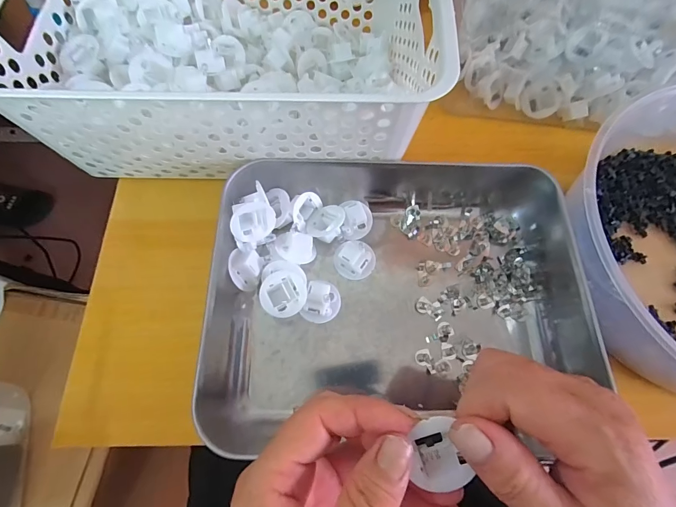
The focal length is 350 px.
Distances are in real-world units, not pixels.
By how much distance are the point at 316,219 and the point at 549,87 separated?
0.25 metres

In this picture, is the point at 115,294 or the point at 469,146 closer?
the point at 115,294

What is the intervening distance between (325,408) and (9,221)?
1.01 meters

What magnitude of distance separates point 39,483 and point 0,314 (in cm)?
15.0

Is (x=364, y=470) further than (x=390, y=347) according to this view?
No

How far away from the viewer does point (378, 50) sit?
1.075 feet

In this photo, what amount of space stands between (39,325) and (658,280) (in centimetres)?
53.6

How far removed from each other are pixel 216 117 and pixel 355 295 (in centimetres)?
15.8

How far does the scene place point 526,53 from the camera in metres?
0.33

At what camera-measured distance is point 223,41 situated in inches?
11.89

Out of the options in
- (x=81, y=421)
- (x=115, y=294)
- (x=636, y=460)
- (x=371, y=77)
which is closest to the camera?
(x=636, y=460)

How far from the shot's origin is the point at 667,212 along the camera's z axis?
30.1 centimetres

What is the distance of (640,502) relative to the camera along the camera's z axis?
119 millimetres

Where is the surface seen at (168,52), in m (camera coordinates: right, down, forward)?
(-0.139, -0.165, 0.287)

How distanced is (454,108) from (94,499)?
0.46 m

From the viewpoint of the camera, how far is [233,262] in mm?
253

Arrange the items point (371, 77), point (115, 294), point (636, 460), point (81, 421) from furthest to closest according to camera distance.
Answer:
point (371, 77)
point (115, 294)
point (81, 421)
point (636, 460)

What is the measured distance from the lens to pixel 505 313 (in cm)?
27.2

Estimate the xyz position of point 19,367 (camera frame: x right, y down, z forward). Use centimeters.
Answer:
(-27.3, 9.8, 30.1)

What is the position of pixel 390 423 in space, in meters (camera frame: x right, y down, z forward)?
(0.022, 0.070, 0.145)

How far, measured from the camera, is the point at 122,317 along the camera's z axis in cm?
26.2

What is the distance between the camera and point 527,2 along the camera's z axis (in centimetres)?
32.5

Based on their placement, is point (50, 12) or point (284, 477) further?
point (50, 12)
